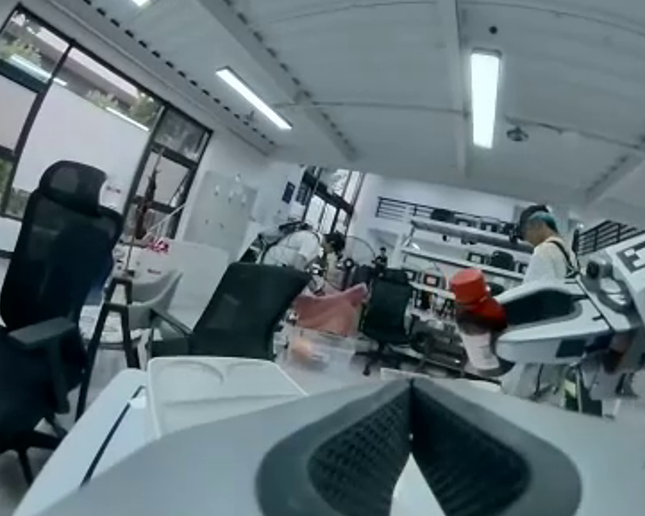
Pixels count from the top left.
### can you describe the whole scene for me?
it's a bright, busy workshop or lab with a white ceiling, big windows on the left and several black office chairs. shelves full of equipment line the back, and a person in a light top and a dark cap stands on the right. a dark ribbed gripper fills the bottom of the view, and another gripper on the right is by a container with a red top.

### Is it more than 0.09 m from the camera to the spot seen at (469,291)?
yes

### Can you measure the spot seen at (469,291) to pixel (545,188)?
4.11 m

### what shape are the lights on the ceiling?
long, thin rectangles

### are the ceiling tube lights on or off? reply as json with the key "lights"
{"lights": "on"}

